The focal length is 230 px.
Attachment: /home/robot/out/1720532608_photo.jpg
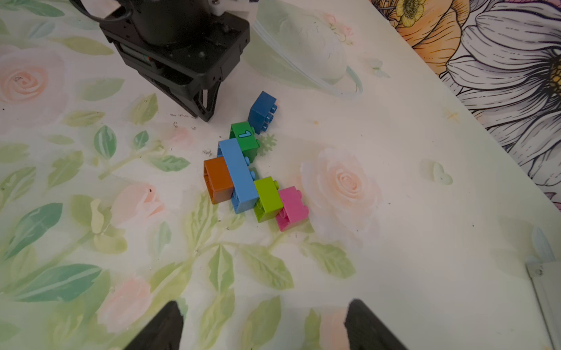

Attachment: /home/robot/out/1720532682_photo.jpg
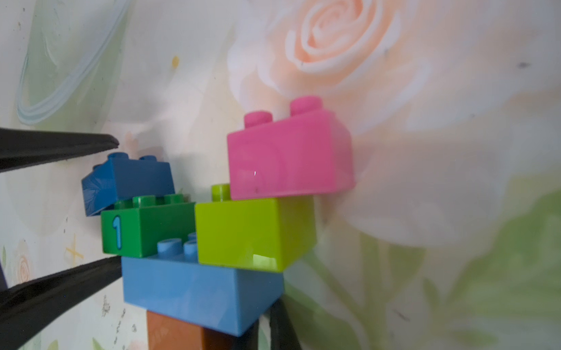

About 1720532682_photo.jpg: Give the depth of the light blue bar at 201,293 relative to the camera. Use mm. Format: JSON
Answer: {"value_mm": 76}
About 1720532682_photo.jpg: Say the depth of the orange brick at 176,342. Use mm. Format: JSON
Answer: {"value_mm": 83}
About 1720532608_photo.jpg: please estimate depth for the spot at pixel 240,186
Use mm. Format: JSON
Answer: {"value_mm": 208}
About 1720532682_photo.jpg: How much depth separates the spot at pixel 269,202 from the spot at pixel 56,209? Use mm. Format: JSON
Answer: {"value_mm": 135}
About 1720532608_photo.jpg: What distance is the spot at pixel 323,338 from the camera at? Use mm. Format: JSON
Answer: {"value_mm": 206}
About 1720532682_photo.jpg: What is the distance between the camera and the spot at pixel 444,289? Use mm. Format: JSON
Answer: {"value_mm": 74}
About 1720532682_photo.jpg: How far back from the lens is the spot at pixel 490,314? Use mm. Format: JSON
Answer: {"value_mm": 69}
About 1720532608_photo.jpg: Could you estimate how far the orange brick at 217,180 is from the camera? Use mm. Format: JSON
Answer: {"value_mm": 205}
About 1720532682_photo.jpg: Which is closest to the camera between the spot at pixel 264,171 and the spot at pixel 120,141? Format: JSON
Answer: {"value": "spot at pixel 264,171"}
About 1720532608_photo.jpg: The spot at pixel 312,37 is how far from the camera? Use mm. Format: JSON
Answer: {"value_mm": 391}
